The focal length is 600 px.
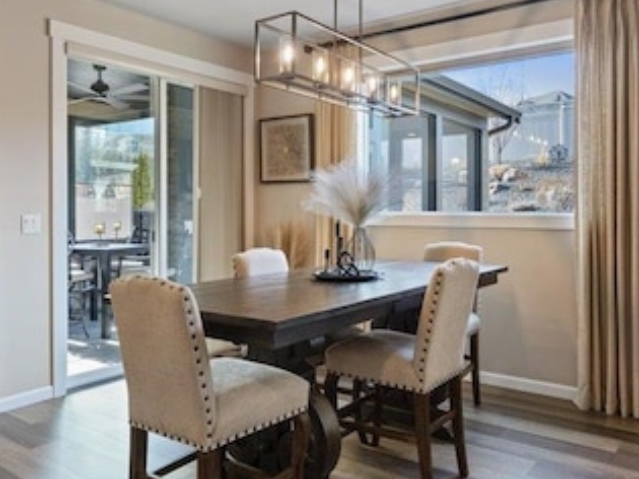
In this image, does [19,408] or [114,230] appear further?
[114,230]

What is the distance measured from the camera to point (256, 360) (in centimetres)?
258

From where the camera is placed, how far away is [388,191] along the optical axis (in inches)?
127

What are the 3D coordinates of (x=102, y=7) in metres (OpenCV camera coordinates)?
(-1.50, -1.60, 4.12)

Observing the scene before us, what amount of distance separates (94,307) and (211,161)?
165cm

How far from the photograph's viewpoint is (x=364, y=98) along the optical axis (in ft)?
10.4

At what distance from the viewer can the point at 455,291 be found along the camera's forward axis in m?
2.58

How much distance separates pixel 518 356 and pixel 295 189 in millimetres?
2211

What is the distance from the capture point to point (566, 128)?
4080 millimetres

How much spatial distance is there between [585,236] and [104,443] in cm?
301

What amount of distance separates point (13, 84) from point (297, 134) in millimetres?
2203

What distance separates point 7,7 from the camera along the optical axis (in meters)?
3.61

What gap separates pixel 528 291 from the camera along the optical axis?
4077 mm

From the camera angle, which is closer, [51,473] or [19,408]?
[51,473]

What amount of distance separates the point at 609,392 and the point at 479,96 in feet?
7.19

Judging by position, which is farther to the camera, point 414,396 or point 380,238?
point 380,238

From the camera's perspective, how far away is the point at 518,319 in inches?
162

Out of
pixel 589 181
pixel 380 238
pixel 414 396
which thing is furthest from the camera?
pixel 380 238

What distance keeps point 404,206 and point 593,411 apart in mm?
1917

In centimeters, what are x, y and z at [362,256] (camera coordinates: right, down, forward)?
(23, 9, 334)

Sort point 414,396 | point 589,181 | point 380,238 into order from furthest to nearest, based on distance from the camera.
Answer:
1. point 380,238
2. point 589,181
3. point 414,396

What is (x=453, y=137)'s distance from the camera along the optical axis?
4.56 metres

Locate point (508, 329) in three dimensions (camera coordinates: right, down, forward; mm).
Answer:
(1293, 618, 4177)
